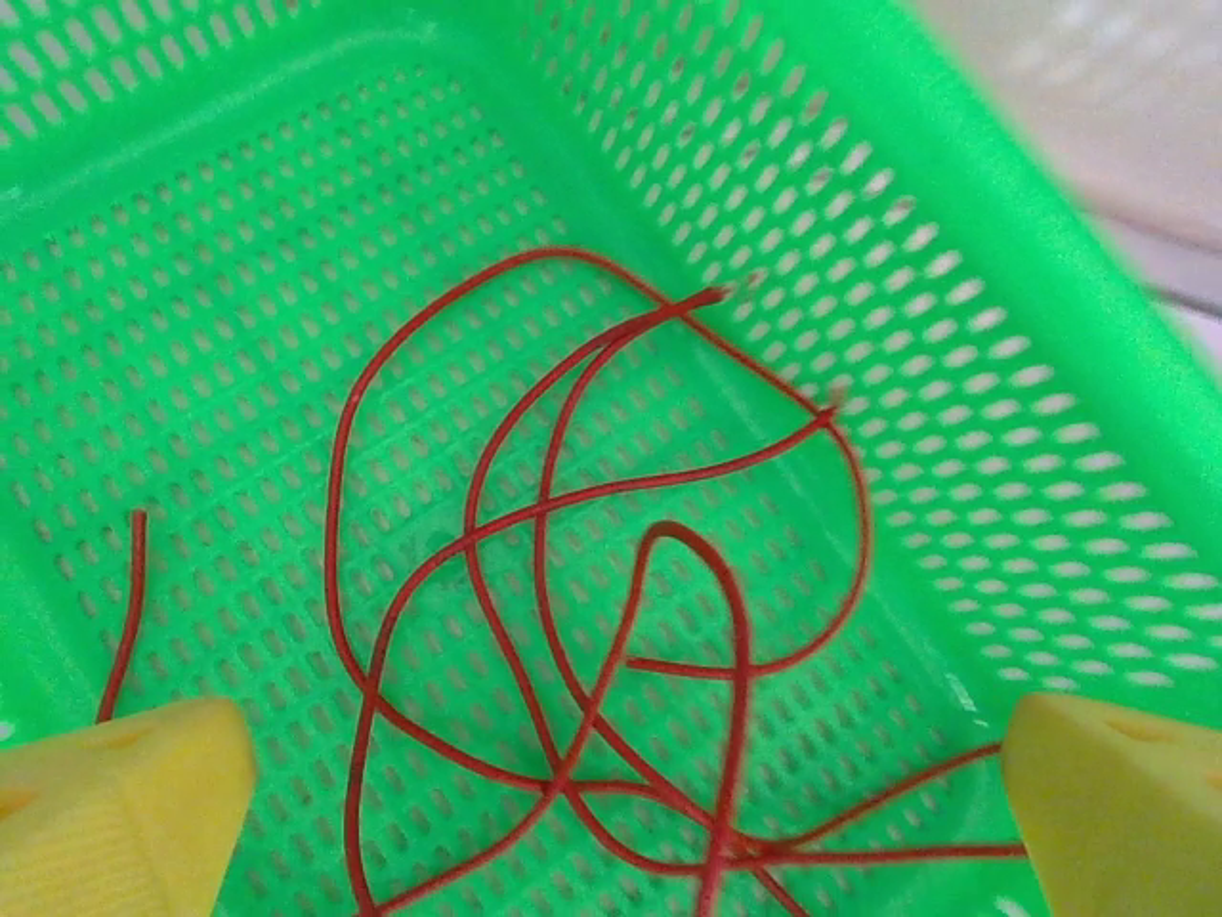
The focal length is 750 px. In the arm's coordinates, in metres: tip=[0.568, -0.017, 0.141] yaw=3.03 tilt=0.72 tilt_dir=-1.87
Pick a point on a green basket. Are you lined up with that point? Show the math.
Green basket: at (993, 287)
Going straight down, the gripper lands at: (562, 696)
Gap right in the picture ≈ 0.079 m
Gap up in the picture ≈ 0.078 m
Picture right, in the arm's axes = (cos(yaw), sin(yaw)) = (cos(3.03), sin(3.03)) = (-0.994, 0.111)
Picture up, in the arm's axes = (-sin(yaw), cos(yaw)) = (-0.111, -0.994)
Move = gap right * picture right + gap up * picture up = 0.079 * (-0.994, 0.111) + 0.078 * (-0.111, -0.994) = (-0.087, -0.069) m
Goal = tip + move = (0.568, -0.017) + (-0.087, -0.069) = (0.481, -0.086) m
Distance to move = sqrt((-0.087)^2 + (-0.069)^2) = 0.111 m
Lined up (within 0.02 m)? 0.111 >= 0.02, so no
